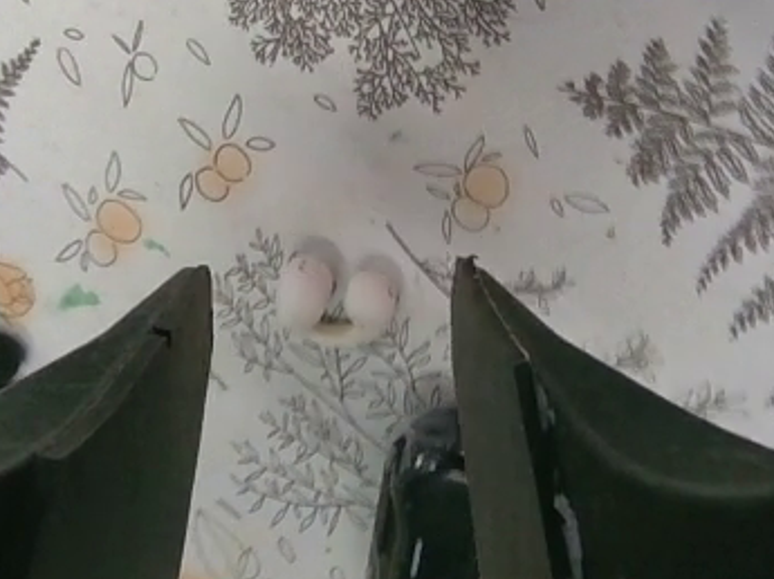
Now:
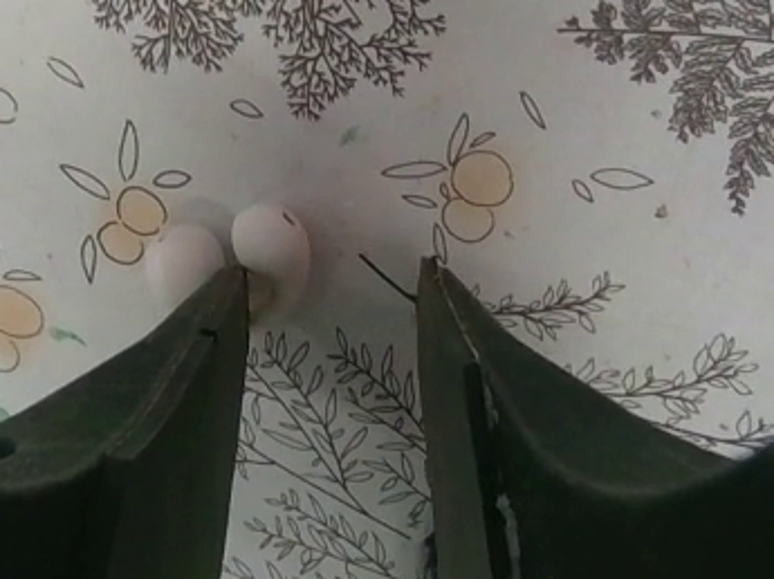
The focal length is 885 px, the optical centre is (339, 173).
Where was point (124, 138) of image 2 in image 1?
[231, 107]
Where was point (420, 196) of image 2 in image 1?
[439, 189]
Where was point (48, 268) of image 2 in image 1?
[153, 193]
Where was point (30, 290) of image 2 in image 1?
[136, 207]
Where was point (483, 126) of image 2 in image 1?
[494, 147]
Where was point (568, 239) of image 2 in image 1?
[540, 240]
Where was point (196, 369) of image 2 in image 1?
on the gripper
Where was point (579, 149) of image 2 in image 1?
[560, 176]
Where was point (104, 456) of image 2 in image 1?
on the gripper
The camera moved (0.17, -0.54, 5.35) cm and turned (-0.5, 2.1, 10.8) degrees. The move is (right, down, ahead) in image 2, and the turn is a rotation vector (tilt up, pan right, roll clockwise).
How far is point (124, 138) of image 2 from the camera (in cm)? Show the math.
Match in image 1: (231, 107)
Lens distortion: small
Without the rotation = (231, 107) rotated by (0.5, -2.1, -10.8) degrees = (187, 123)
Shift in x = 187 - 124 = 63 px
Pixels from centre = 187 - 339 = -152 px
Depth = (focal length * move right - pixels from centre * move ahead) / shift = (885 * 0.17 - (-152) * 5.35) / 63 = (150.45 - (-813.2)) / 63 = 963.65 / 63 = 15.3 cm
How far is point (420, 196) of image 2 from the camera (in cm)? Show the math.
Match in image 1: (439, 189)
Lens distortion: small
Without the rotation = (439, 189) rotated by (0.5, -2.1, -10.8) degrees = (407, 165)
Shift in y = 165 - 196 = -31 px
Pixels from centre = 165 - 173 = -8 px
Depth = (focal length * move down - pixels from centre * move ahead) / shift = (885 * (-0.54) - (-8) * 5.35) / (-31) = (-477.9 - (-42.8)) / (-31) = -435.1 / (-31) = 14.0 cm
